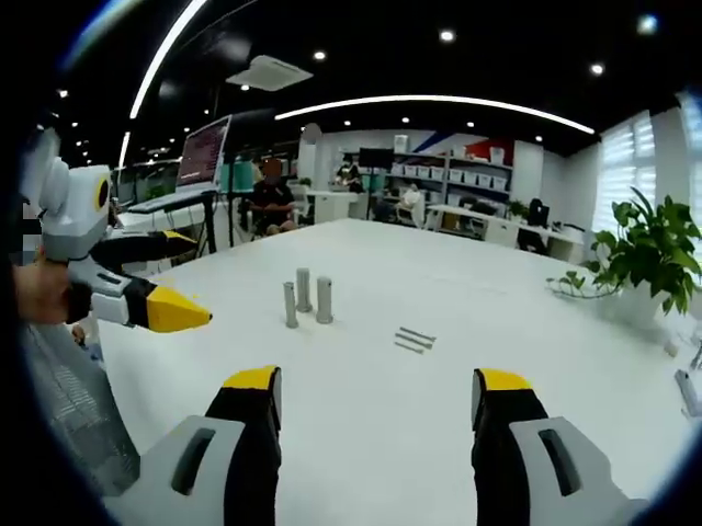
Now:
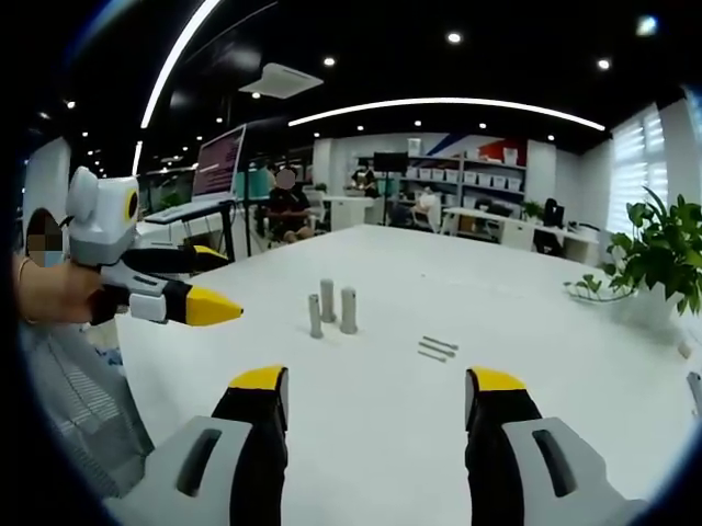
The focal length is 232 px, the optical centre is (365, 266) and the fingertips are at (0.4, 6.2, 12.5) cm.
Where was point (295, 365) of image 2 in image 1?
[280, 361]
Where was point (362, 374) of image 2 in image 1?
[337, 364]
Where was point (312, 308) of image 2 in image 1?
[287, 297]
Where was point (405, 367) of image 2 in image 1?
[383, 359]
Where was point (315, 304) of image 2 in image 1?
[290, 292]
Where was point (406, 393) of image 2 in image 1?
[382, 385]
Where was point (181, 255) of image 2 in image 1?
[152, 241]
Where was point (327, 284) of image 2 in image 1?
[303, 273]
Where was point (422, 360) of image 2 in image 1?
[399, 351]
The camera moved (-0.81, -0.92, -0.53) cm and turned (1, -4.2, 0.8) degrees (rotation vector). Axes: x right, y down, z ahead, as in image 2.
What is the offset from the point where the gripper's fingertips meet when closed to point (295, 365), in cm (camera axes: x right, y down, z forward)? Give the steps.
Same point in image 1: (280, 361)
Lens distortion: too large to triangulate
Estimated depth ≈ 25.2 cm
Right of the camera ≈ -8.5 cm
Down from the camera ≈ 11.9 cm
From the fingertips = (right, down, depth) − fingertips = (-8.5, 11.9, 25.2) − (0.4, 6.2, 12.5) = (-8.9, 5.7, 12.7) cm
Between the fingers? no
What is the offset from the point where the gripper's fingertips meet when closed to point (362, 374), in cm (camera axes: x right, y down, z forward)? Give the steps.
Same point in image 1: (337, 364)
Lens distortion: small
Without the rotation = (337, 364) rotated by (-1, 4.2, -0.8) degrees = (355, 368)
Disparity in x = 355 − 362 = -7 px, too small to triangulate
Estimated depth ≈ 24.7 cm
Right of the camera ≈ -0.4 cm
Down from the camera ≈ 12.4 cm
From the fingertips = (right, down, depth) − fingertips = (-0.4, 12.4, 24.7) − (0.4, 6.2, 12.5) = (-0.8, 6.2, 12.2) cm
Between the fingers? no
